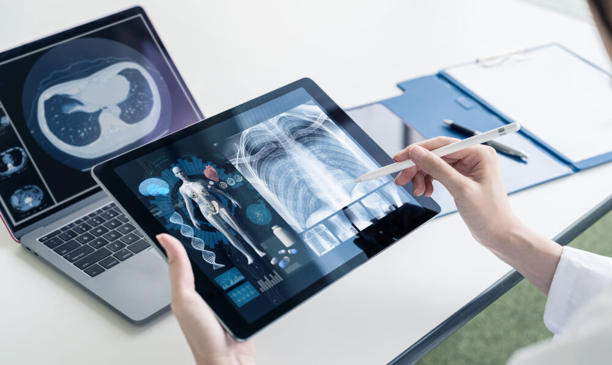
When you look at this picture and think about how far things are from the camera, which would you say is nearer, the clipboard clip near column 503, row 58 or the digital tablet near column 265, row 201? The digital tablet.
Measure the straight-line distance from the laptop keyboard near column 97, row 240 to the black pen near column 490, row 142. Approx. 19.5in.
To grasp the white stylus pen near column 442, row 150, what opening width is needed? Approx. 0.4in.
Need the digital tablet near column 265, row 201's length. Approx. 12.4in.
